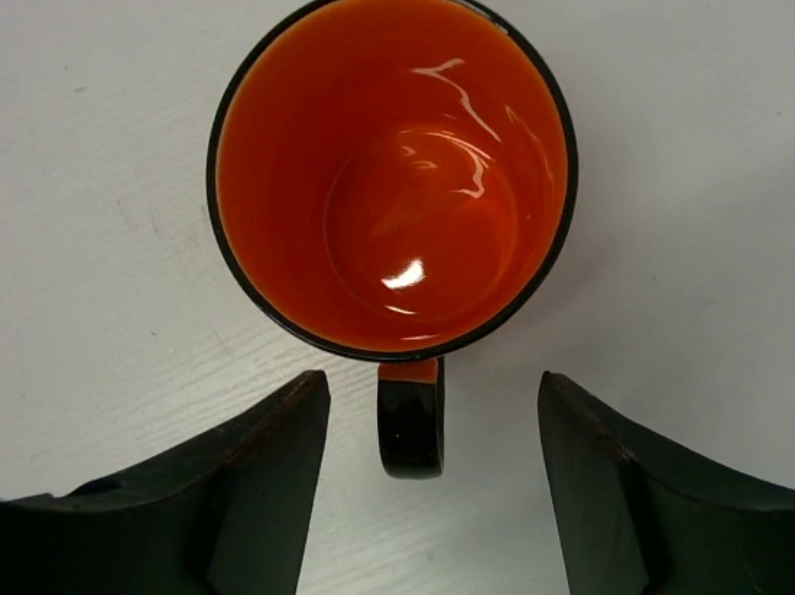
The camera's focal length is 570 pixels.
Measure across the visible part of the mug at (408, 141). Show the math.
Physical span: about 8.8 cm
Edge pixels: (302, 338), (482, 5)
Span in pixels = sqrt((482 - 302)^2 + (338 - 5)^2) = 379 px
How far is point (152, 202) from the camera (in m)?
0.225
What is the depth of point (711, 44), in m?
0.215
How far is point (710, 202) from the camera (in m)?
0.213
